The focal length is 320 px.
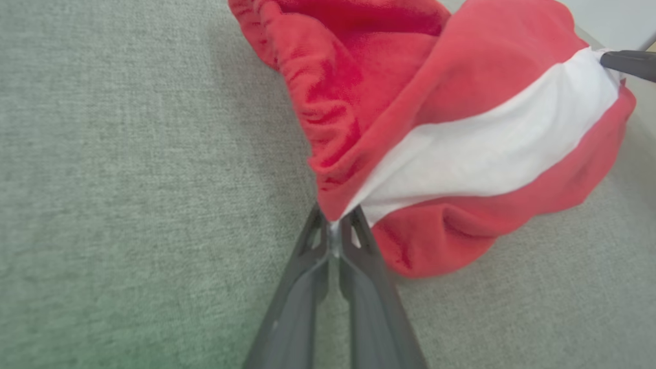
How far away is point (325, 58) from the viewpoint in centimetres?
10.0

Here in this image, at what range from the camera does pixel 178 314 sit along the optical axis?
0.286 ft

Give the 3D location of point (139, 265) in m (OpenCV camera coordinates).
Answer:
(-0.055, 0.023, 0.090)

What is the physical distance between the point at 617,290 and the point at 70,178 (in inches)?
10.08

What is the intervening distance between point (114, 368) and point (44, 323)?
0.070 ft

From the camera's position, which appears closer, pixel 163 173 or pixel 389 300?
pixel 389 300

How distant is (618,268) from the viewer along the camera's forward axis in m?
0.17

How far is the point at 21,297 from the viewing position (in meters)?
0.08

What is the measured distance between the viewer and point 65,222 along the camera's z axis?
8.8 centimetres

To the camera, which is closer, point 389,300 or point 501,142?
point 389,300

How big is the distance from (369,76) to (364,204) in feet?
0.15

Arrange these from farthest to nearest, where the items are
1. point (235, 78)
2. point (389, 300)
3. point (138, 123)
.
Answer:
point (235, 78)
point (138, 123)
point (389, 300)

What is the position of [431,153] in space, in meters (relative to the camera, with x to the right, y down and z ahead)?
(0.033, -0.010, 0.101)

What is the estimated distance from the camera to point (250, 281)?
0.10 m

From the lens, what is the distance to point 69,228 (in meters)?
0.09

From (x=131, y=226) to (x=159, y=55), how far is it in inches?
3.07

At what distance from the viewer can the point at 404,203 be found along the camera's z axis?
10.5 centimetres

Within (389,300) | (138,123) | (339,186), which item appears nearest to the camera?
(389,300)

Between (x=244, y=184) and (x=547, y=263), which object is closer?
(x=244, y=184)

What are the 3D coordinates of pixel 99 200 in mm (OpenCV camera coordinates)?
(-70, 5, 94)

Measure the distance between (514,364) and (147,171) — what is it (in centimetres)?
15.6

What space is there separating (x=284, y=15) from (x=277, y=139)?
0.04m

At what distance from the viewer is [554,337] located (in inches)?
5.20
